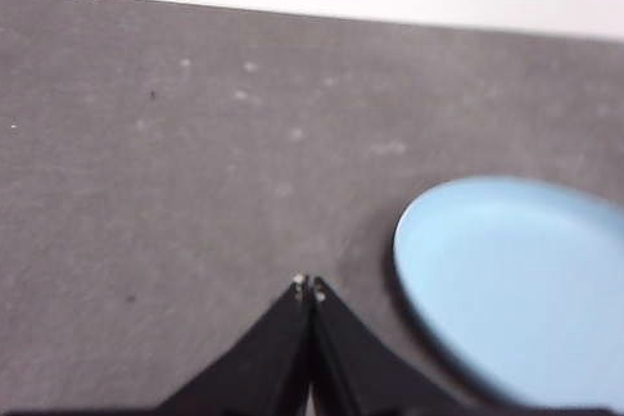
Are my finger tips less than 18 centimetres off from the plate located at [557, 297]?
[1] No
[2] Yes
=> [1] No
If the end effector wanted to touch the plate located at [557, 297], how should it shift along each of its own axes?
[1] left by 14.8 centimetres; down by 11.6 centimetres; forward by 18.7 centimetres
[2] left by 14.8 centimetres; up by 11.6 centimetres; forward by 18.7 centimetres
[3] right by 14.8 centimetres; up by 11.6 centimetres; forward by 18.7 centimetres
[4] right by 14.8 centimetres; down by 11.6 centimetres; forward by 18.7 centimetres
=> [4] right by 14.8 centimetres; down by 11.6 centimetres; forward by 18.7 centimetres
